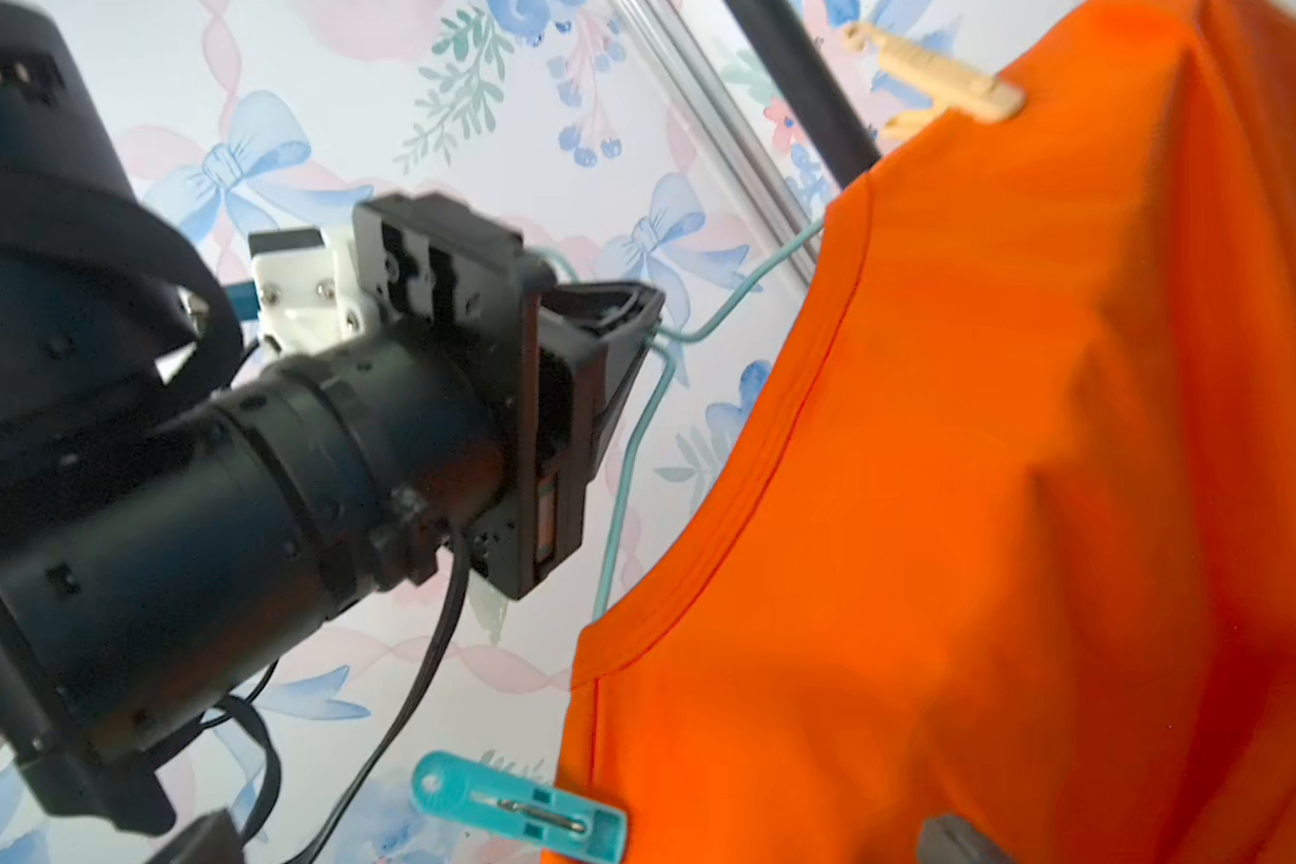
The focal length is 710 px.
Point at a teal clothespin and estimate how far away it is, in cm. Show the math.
Pixel: (520, 810)
Edges: (413, 776), (626, 842)
Span in pixels = √((626 − 413)² + (842 − 776)²) = 223 px
Real span ≈ 5.5 cm
Depth = focal length × real span ÷ span in pixels = 710 × 5.5 ÷ 223 = 17.5 cm
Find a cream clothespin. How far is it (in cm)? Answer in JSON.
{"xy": [930, 82], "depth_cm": 24.8}
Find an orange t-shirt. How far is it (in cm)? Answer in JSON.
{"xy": [1046, 531], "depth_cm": 17.5}
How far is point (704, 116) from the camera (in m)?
0.716
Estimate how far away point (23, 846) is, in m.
0.568
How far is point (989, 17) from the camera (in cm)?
48.1
